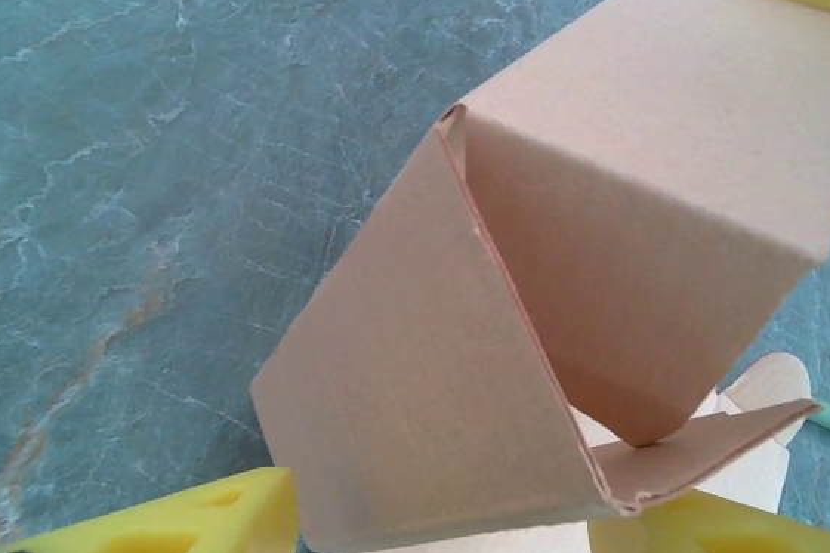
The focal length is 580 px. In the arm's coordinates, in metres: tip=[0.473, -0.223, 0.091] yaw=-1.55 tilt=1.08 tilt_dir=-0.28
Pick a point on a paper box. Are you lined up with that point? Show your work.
Paper box: pixel (592, 234)
Spot straight below the gripper: (307, 546)
Offset right in the picture ≈ -0.006 m (measured parallel to the ground, though from here the point appears right of the landing spot)
Offset up in the picture ≈ 0.019 m
Picture right, in the arm's axes = (cos(yaw), sin(yaw)) = (cos(-1.55), sin(-1.55)) = (0.021, -1.000)
Picture up, in the arm's axes = (-sin(yaw), cos(yaw)) = (1.000, 0.021)
Move = offset right × picture right + offset up × picture up = -0.006 × (0.021, -1.000) + 0.019 × (1.000, 0.021) = (0.019, 0.006) m
Goal = tip + move = (0.473, -0.223) + (0.019, 0.006) = (0.492, -0.217) m
Distance to move = √(0.019² + 0.006²) = 0.01992 m
Lined up (within 0.02 m)? 0.01992 < 0.02, so yes
